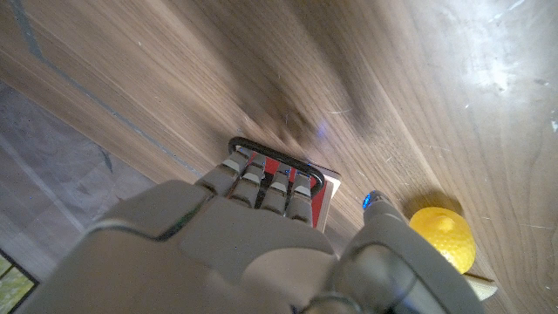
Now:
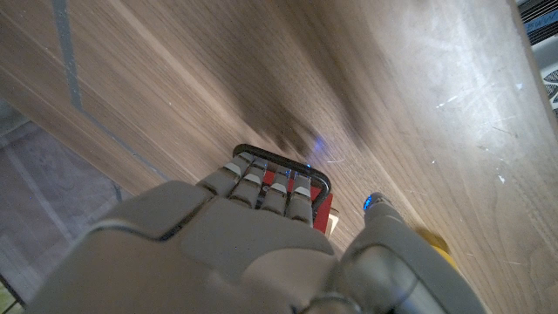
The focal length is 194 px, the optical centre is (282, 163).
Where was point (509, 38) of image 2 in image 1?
out of view
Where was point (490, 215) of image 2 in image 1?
[524, 173]
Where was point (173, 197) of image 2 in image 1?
on the gripper
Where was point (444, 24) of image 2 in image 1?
out of view
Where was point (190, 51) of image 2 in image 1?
out of view
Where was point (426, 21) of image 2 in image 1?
out of view
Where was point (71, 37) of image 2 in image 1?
out of view
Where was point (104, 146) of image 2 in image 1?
[80, 106]
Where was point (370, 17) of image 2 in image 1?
out of view
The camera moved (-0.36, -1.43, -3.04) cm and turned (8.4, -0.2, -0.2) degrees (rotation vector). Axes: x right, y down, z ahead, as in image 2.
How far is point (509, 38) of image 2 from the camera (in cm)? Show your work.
Same point in image 1: out of view, so can't triangulate
Depth by eye ≈ 10.6 cm
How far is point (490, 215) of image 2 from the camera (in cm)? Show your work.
Same point in image 1: (524, 173)
Lens distortion: small
Corrected for the turn = (524, 173) rotated by (-8.4, 0.2, 0.2) degrees = (530, 203)
Shift in x = 530 - 490 = 40 px
Pixels from centre = 530 - 282 = 248 px
Depth = (focal length · move right - pixels from centre · move ahead) / shift = (194 · (-0.36) - 248 · (-3.04)) / 40 = (-69.84 - (-753.92)) / 40 = 684.08 / 40 = 17.1 cm
